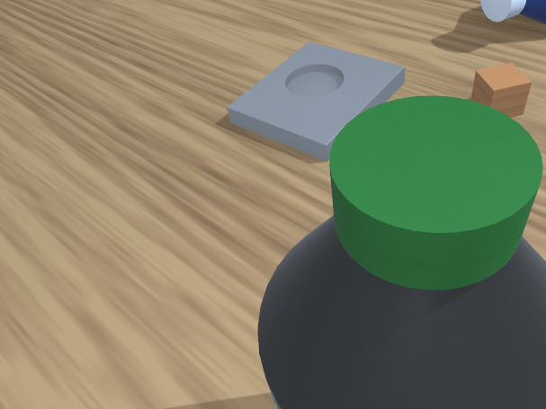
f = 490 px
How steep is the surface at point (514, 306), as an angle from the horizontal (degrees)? 55
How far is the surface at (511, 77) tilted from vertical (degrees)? 90
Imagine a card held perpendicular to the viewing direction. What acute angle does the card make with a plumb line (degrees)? 45
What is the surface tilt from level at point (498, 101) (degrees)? 90
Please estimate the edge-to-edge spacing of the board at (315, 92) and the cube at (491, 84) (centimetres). 5
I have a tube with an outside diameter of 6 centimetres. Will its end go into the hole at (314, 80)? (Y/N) N
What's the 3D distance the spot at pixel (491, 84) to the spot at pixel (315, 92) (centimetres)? 11
